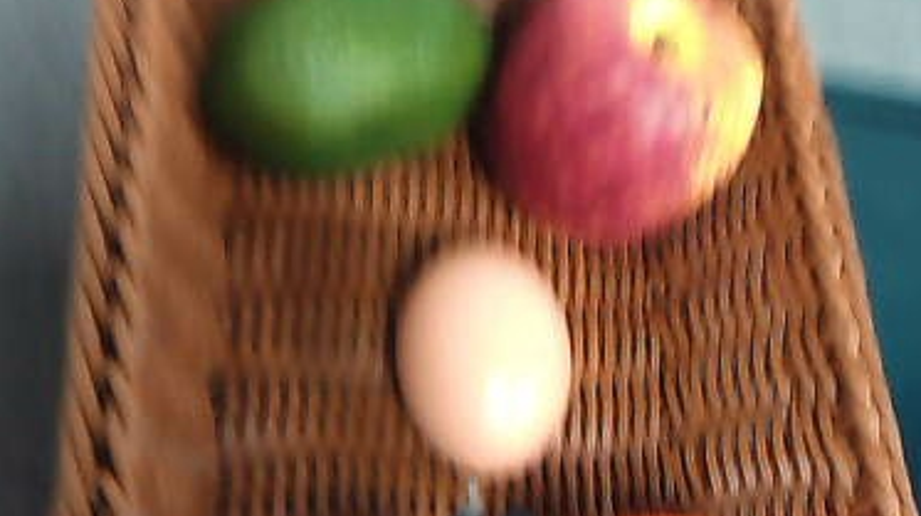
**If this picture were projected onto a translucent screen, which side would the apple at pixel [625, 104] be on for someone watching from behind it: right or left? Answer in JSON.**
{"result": "left"}

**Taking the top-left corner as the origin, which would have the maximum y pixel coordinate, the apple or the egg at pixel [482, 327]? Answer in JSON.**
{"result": "the egg"}

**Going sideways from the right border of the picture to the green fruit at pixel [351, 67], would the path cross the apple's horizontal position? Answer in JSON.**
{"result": "yes"}

